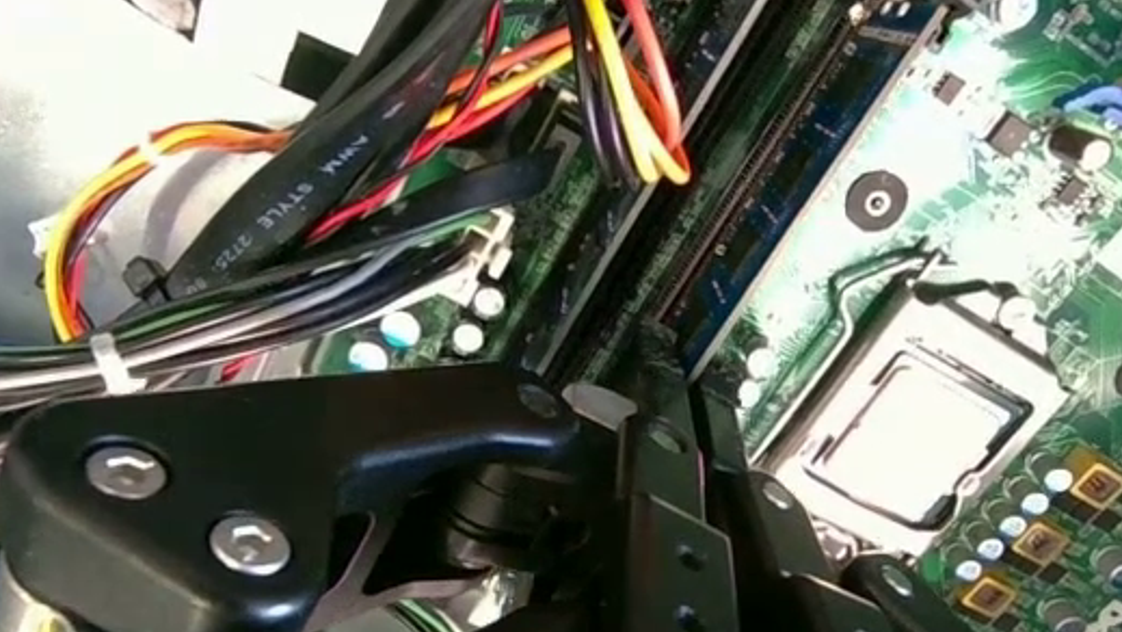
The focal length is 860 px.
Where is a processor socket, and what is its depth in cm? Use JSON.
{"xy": [917, 416], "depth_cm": 18.2}
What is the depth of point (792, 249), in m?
0.168
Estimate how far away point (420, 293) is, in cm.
13.1
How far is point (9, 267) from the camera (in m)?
0.190
